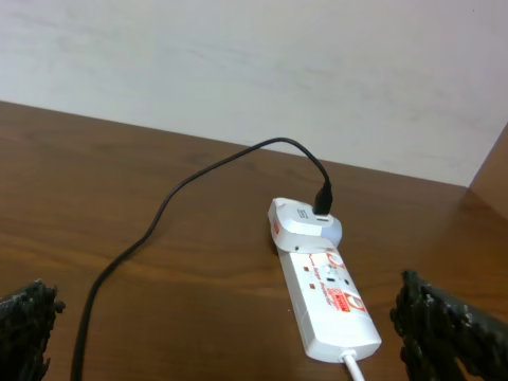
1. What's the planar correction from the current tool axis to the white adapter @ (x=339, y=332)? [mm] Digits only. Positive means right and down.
(+97, +148)
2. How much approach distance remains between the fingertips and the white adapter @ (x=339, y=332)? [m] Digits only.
0.131
